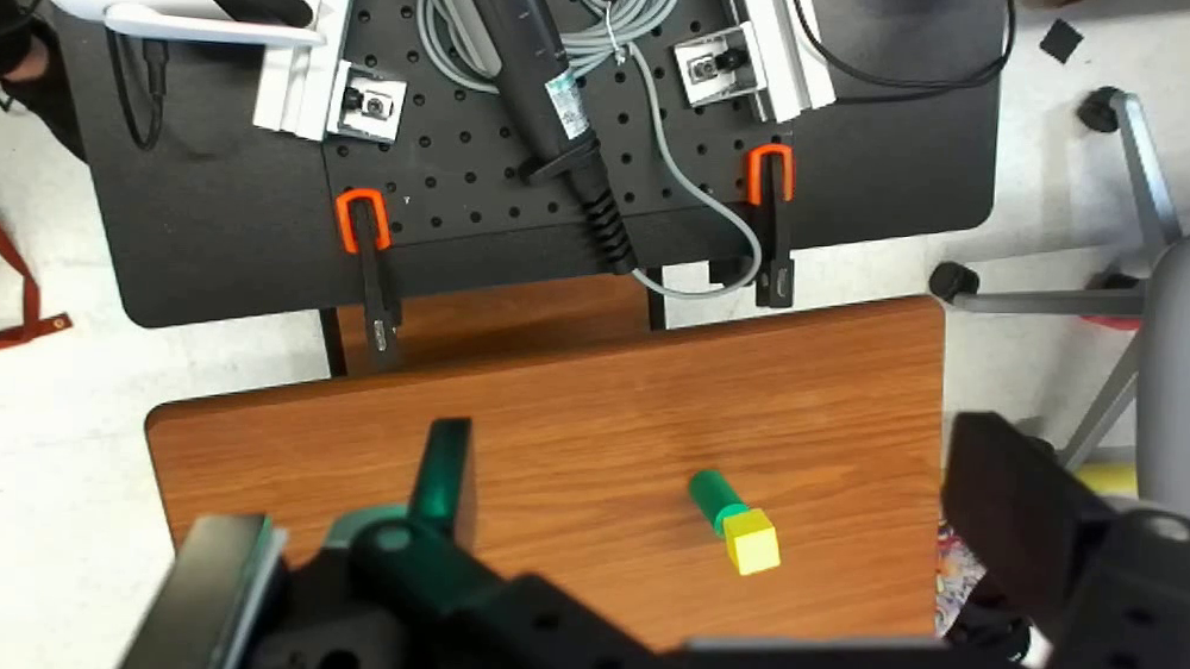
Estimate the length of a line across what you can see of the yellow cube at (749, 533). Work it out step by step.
True size ≈ 4.1 cm
Edges: (744, 512), (760, 571)
Apparent size = √((760 - 744)² + (571 - 512)²) = 61 px
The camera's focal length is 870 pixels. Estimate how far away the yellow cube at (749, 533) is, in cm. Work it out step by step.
Distance from the camera = focal length × true size / apparent size = 870 × 4.1 / 61 = 58.5 cm
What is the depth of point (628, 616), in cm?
71.1
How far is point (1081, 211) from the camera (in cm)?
154.9
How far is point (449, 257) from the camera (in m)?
0.598
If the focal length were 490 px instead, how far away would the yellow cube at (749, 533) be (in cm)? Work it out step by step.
Distance from the camera = focal length × true size / apparent size = 490 × 4.1 / 61 = 32.9 cm
